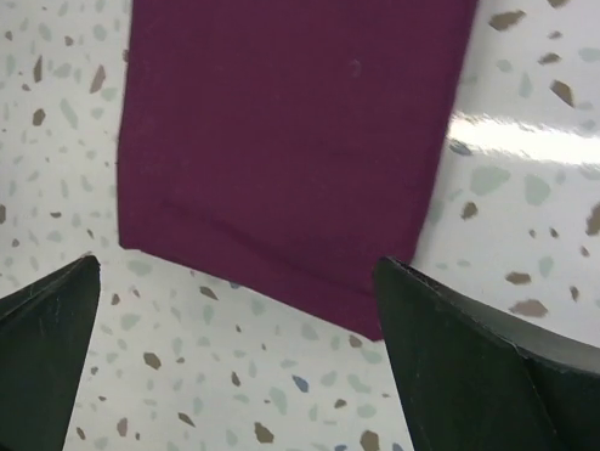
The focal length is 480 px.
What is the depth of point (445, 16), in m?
0.286
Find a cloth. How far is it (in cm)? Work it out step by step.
Location: (299, 38)
Edges: (130, 48), (446, 127)
Span in the image = √((446 − 130)² + (127 − 48)²) = 326 px
Real span ≈ 24.5 cm
Distance = focal length × real span ÷ span in the image = 480 × 24.5 ÷ 326 = 36.1 cm
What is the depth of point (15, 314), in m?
0.095
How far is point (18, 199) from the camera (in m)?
0.481
